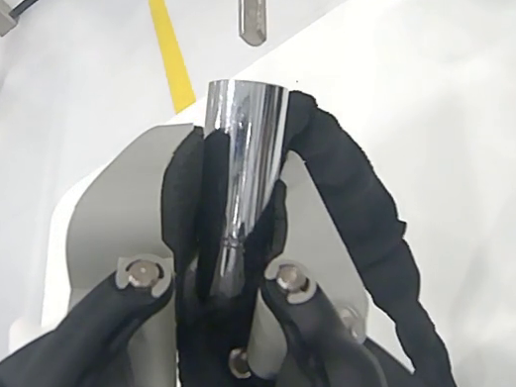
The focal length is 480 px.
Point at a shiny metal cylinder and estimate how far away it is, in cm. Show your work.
Location: (249, 113)
Opposite edges: (232, 297), (248, 81)
Size in the image = √((248 − 232)² + (297 − 81)²) = 217 px
Real size ≈ 4.8 cm
Depth = focal length × real size ÷ size in the image = 480 × 4.8 ÷ 217 = 10.6 cm
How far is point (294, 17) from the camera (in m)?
1.874
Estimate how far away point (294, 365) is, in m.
0.083
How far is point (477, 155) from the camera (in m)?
0.352
